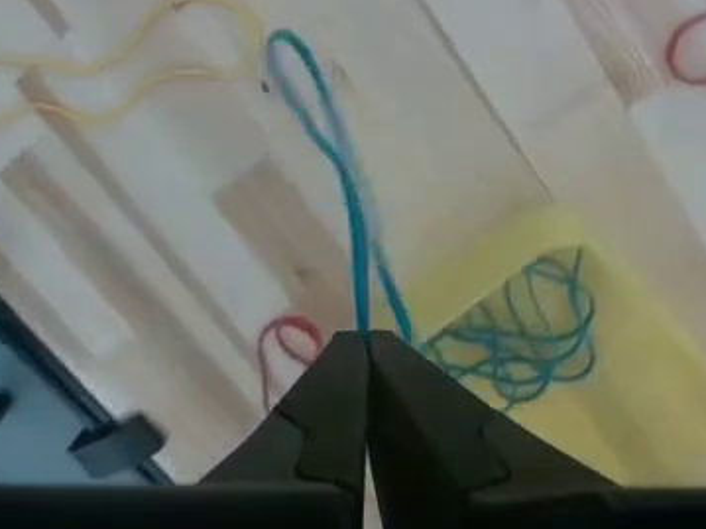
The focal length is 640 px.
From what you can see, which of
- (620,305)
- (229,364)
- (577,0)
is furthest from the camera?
(229,364)

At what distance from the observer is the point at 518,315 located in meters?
0.321

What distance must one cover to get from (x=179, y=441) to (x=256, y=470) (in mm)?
342

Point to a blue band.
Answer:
(353, 209)

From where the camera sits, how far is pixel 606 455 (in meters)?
0.350

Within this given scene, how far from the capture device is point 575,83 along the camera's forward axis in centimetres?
27.3

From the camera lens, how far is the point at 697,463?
347mm

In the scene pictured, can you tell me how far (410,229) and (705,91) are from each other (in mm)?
134

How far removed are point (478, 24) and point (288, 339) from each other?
180 millimetres

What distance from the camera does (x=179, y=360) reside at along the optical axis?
0.353 meters

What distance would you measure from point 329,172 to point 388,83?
4.9 cm

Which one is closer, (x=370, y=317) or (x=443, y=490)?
(x=443, y=490)

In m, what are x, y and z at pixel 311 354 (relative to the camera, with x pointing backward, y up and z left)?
(-0.343, -0.048, 0.023)

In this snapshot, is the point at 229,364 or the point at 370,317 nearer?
the point at 370,317

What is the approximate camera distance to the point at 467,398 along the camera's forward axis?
0.080 meters

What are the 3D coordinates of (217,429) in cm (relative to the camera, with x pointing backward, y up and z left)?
(-37.1, -9.7, 8.0)

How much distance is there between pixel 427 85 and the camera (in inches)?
10.95

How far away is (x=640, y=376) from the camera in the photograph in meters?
0.329
